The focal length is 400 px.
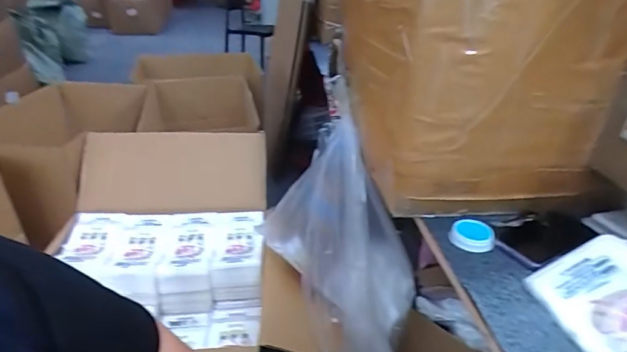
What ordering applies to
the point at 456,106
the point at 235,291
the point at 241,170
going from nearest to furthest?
1. the point at 456,106
2. the point at 235,291
3. the point at 241,170

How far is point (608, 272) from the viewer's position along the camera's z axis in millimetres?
496

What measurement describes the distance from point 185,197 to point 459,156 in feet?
2.751

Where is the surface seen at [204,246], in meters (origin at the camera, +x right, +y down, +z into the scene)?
(-0.297, 0.191, 1.096)

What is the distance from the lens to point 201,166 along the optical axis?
1161 millimetres

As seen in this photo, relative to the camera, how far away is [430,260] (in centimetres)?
126.0

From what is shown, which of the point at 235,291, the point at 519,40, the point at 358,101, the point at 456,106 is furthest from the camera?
the point at 235,291

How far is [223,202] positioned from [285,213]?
0.299 metres

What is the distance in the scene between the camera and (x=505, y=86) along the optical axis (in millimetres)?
541

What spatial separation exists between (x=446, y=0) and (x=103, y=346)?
57.2cm

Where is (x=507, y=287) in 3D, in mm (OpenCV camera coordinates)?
(259, 149, 539)

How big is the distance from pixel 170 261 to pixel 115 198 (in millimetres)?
322

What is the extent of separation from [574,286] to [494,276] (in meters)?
0.092

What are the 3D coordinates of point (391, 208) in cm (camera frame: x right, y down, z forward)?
(13.2, 5.5, 68.6)

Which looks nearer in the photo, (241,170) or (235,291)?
(235,291)

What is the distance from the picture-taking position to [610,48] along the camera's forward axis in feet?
1.713

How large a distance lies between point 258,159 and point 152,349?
0.727m

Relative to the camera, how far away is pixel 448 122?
1.973ft

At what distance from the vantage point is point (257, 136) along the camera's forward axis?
117.3 centimetres

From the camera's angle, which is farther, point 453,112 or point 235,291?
point 235,291

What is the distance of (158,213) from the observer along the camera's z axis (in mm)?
1177

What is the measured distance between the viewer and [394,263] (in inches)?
34.35

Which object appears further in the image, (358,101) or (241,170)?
(241,170)
